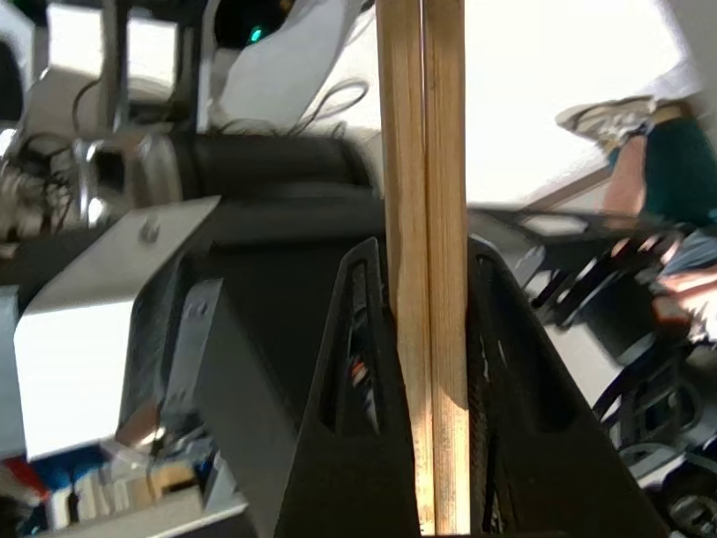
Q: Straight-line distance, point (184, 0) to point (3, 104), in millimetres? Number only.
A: 443
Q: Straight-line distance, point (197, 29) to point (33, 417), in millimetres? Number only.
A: 505
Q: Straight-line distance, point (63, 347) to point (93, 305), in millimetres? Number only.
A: 31
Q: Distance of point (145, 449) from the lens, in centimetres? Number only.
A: 40
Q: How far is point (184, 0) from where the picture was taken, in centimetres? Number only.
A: 66
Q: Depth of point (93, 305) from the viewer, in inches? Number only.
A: 11
